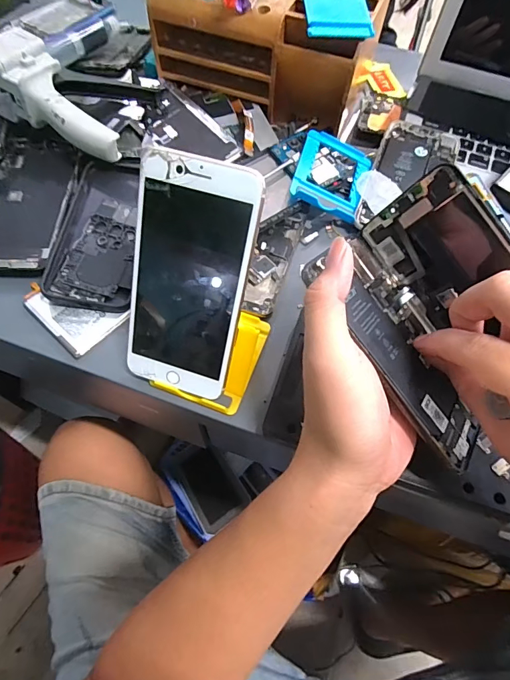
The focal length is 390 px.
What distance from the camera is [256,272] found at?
338 mm

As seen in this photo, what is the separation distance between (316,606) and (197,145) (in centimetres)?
88.5

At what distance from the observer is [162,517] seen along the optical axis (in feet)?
1.557

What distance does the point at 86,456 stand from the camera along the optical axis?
0.456 meters

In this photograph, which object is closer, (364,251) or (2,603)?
(364,251)

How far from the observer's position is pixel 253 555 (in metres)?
0.233

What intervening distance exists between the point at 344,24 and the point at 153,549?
550mm

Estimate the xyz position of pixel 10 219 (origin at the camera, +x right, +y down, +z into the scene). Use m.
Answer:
(-0.217, -0.107, 0.348)

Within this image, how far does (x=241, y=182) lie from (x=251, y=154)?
0.590ft

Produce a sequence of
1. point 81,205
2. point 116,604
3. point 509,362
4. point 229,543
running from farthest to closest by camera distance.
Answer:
point 116,604, point 81,205, point 229,543, point 509,362

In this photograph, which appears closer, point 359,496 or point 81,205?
point 359,496

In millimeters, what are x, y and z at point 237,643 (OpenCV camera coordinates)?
(-11, 194, 250)

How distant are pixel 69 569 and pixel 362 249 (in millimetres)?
425

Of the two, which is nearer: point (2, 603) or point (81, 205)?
point (81, 205)

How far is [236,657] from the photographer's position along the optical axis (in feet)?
0.842

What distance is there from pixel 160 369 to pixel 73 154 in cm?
25.0

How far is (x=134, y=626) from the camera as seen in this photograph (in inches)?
10.78

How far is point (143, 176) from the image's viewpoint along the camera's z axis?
232 millimetres

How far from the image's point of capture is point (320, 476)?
21.5 cm

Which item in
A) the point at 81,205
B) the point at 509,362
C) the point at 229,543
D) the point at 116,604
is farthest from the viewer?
the point at 116,604

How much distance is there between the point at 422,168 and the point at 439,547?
0.604 metres

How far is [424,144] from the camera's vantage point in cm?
40.1

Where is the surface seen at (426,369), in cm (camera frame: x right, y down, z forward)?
(11.2, 1.9, 25.5)
